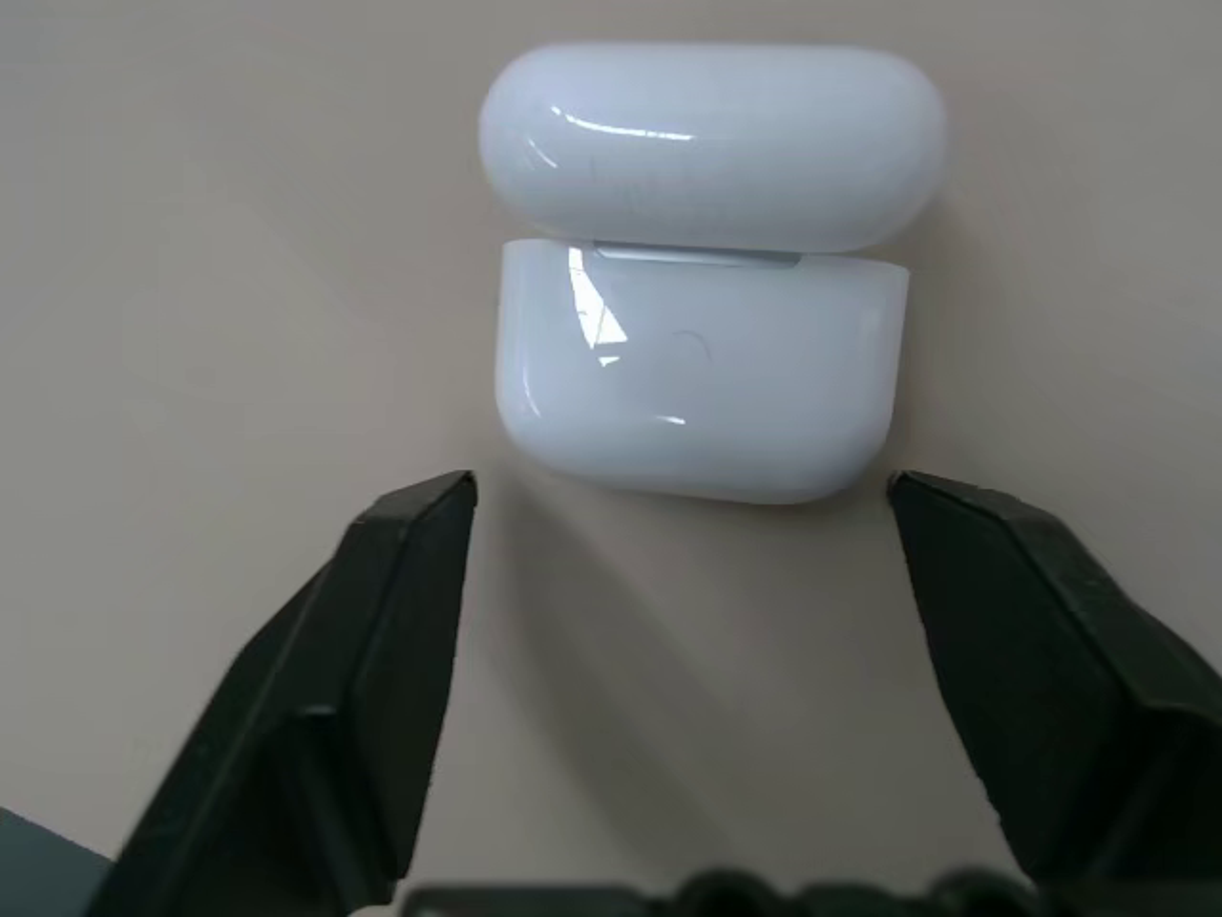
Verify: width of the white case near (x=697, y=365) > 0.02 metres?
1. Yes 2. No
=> 1
